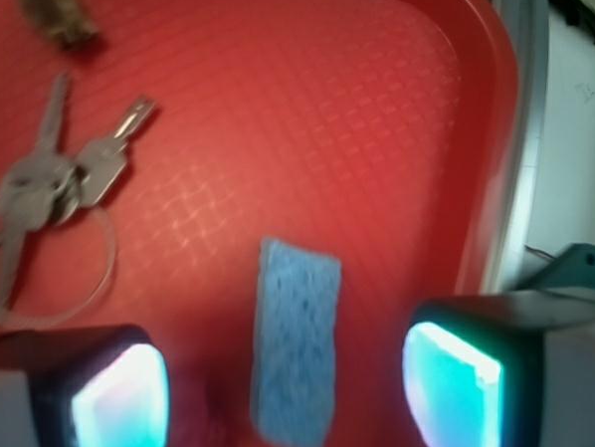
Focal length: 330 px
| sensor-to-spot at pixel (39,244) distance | 0.12 m |
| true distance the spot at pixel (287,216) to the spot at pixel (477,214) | 0.08 m |
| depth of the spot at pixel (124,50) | 0.13 m |
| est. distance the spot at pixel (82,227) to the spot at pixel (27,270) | 0.03 m |
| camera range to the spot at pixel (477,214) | 0.13 m |
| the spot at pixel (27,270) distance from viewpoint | 0.12 m |
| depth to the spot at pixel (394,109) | 0.15 m |
